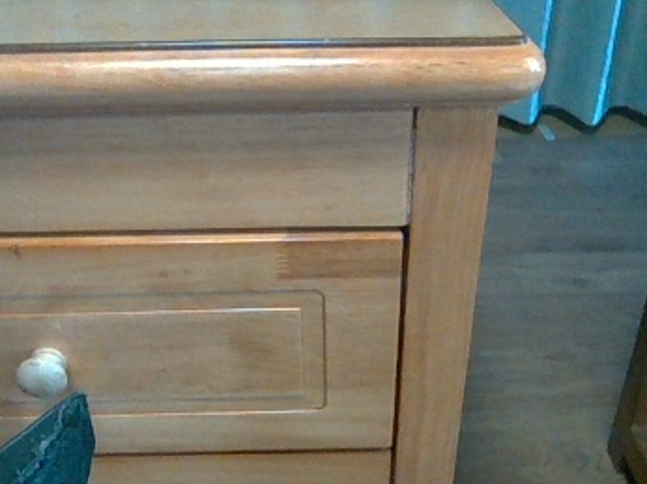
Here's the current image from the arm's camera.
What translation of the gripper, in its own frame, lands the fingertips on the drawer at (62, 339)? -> 14.6 centimetres left, 16.8 centimetres down, 23.7 centimetres forward.
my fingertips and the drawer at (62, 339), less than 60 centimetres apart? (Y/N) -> Y.
